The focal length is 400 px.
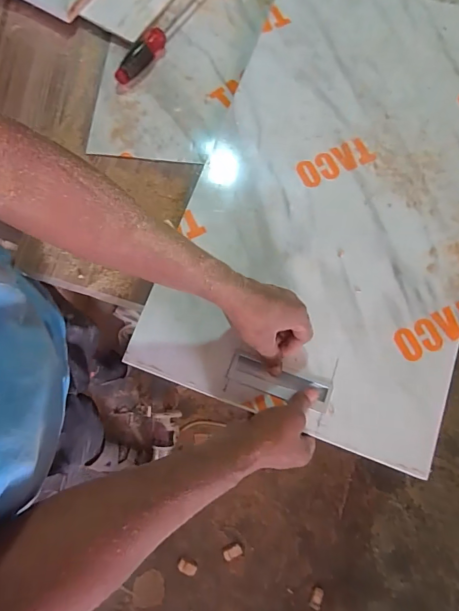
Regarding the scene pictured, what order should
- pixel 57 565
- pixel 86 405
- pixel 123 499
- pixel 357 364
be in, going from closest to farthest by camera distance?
1. pixel 57 565
2. pixel 123 499
3. pixel 357 364
4. pixel 86 405

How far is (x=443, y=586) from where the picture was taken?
130.9 cm

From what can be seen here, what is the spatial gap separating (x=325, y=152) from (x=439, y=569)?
4.583 ft

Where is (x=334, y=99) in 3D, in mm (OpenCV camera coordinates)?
(156, -317, 629)

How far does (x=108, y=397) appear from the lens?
1.310 m

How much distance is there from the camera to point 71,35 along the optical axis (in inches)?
25.82

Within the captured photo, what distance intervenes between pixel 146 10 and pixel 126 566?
0.801 m

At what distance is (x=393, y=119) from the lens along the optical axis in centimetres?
62.3

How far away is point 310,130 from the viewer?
613 millimetres

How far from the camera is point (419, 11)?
2.216 feet

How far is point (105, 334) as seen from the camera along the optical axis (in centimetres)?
135.6

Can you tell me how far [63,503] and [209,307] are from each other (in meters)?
0.281

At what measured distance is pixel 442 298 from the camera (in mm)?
556

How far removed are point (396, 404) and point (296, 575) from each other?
102.8cm

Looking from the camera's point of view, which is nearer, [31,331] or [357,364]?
[31,331]

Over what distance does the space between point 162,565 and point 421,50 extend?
4.690 feet

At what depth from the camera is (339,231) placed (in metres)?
0.566

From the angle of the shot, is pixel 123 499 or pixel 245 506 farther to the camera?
pixel 245 506

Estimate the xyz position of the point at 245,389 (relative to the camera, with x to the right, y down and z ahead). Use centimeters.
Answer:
(1.6, 10.6, 50.5)

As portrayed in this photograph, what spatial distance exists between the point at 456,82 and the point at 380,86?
118mm

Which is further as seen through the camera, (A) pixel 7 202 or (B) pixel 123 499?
(B) pixel 123 499

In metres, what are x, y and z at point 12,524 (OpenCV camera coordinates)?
(-0.173, 0.173, 0.301)

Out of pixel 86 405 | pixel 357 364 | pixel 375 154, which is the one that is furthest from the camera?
pixel 86 405
